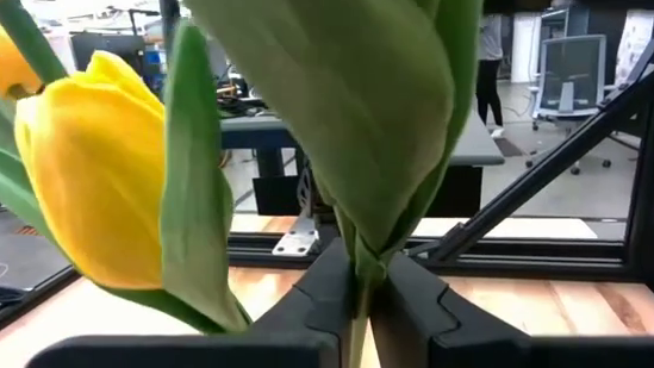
[request] Say the depth of the spot at (560, 226).
(A) 57cm
(B) 154cm
(C) 94cm
[reply] A
[request] Taking 30cm as the threshold, is the spot at (287, 218) beyond it from the camera?
(A) No
(B) Yes
[reply] B
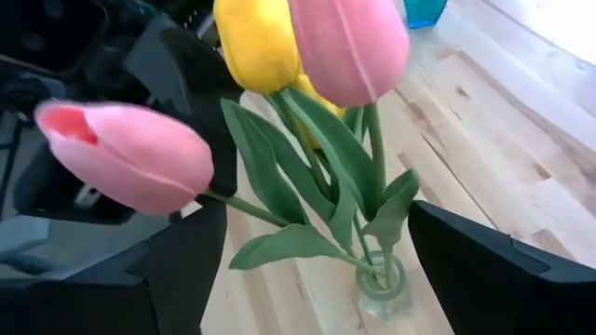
[request] Say the depth of the spot at (61, 151).
(A) 15cm
(B) 8cm
[reply] B
[request] Taking 20cm as the threshold, is the bud at (130, 158) beyond it from the camera?
(A) Yes
(B) No
[reply] B
